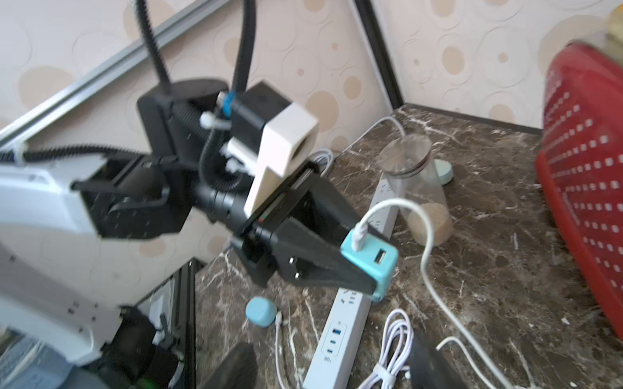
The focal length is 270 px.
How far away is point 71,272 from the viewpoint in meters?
0.681

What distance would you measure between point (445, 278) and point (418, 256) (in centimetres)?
5.4

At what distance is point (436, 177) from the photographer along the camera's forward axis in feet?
1.122

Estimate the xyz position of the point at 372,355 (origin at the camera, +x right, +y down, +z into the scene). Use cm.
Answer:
(8.2, 19.7, 34.3)

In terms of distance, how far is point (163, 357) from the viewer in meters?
0.478

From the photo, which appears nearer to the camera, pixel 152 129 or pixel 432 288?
pixel 152 129

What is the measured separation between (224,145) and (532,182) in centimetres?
43.7

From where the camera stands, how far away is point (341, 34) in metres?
0.707

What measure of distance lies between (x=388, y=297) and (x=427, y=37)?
535 mm

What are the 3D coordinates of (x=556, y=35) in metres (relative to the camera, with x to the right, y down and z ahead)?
(0.376, -0.227, 0.388)

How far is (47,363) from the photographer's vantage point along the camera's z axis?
640 mm

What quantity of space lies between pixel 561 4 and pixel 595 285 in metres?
0.367

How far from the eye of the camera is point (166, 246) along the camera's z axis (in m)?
0.740

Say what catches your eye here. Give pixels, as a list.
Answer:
- white cable (427, 253)

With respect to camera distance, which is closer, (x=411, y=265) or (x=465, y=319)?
(x=465, y=319)

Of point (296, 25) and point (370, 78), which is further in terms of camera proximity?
point (370, 78)

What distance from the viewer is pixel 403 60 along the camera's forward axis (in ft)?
2.295

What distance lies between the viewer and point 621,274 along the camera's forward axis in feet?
0.681
